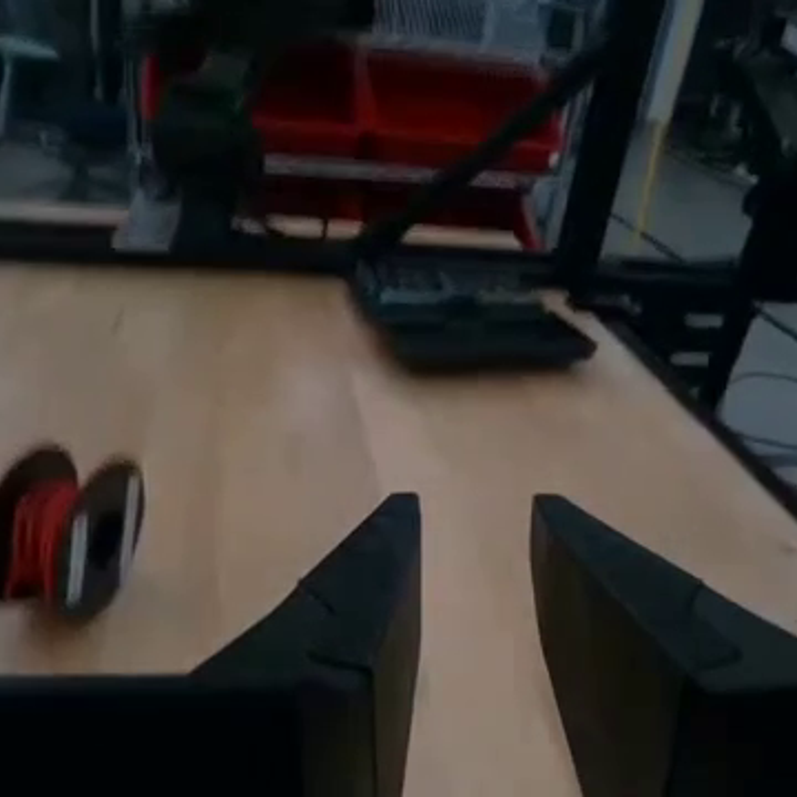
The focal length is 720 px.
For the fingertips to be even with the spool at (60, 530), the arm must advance 13.7 cm.
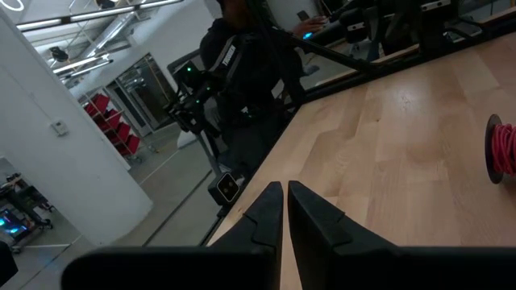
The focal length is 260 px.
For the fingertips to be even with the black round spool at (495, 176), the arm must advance 13.5 cm.
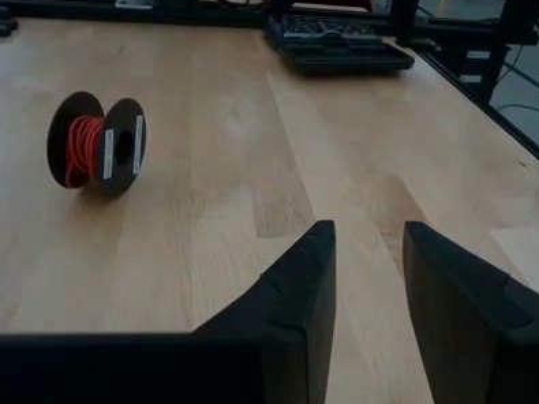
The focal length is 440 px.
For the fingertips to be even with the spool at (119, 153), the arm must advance 18.4 cm.
